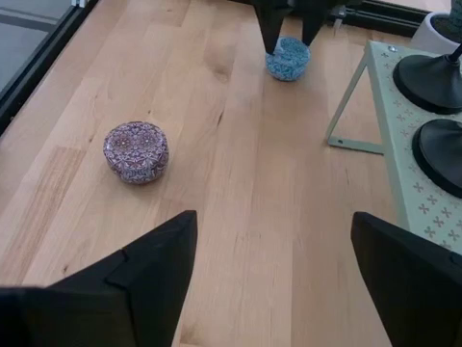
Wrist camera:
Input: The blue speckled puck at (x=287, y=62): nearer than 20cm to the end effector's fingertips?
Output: No.
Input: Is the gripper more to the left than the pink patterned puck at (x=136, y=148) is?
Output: No.
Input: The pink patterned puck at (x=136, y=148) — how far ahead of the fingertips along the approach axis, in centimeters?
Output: About 19.5cm.
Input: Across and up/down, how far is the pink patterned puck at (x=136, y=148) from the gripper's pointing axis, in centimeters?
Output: Left 12.0cm; down 3.0cm.
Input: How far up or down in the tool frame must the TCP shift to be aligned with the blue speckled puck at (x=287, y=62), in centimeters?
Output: Up 4.5cm.
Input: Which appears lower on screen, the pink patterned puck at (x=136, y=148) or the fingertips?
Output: The fingertips.
